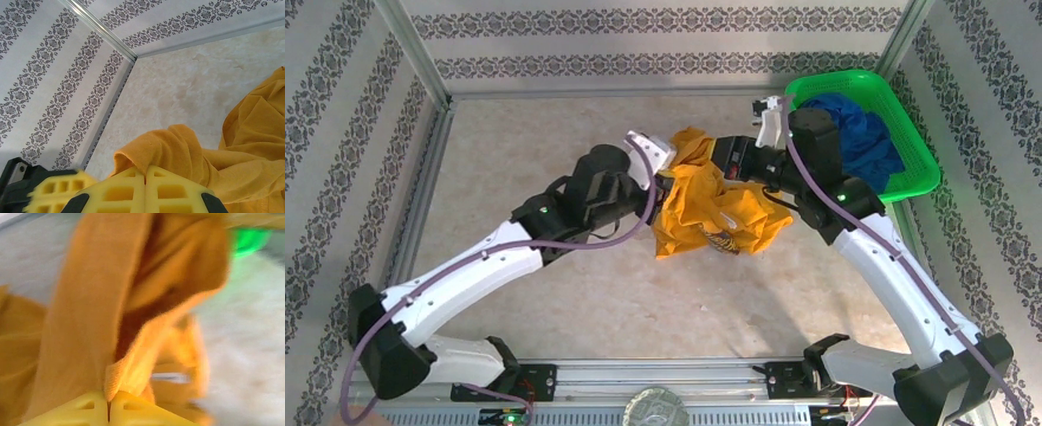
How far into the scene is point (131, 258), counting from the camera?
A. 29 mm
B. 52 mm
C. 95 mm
C
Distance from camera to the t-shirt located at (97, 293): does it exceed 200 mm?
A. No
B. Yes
A
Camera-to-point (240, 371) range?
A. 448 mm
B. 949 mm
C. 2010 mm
A
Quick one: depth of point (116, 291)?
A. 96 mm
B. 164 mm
A
